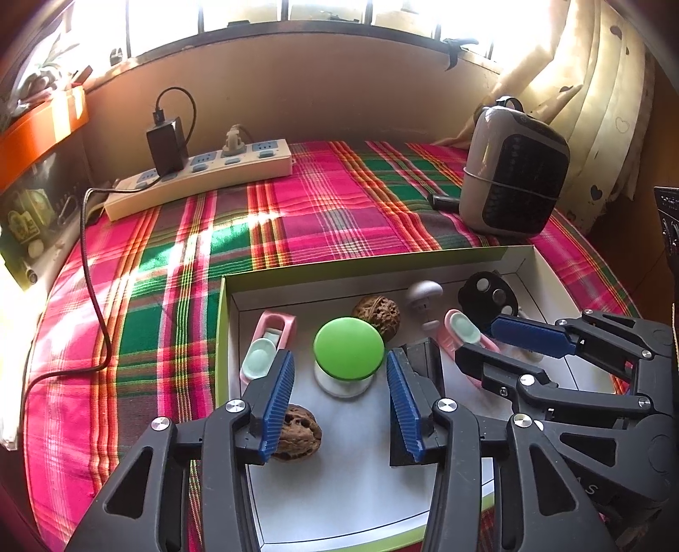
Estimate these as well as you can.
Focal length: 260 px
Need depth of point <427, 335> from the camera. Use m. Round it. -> about 0.16 meters
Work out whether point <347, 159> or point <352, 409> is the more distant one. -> point <347, 159>
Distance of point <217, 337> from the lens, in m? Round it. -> about 0.11 meters
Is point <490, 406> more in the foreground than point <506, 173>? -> yes
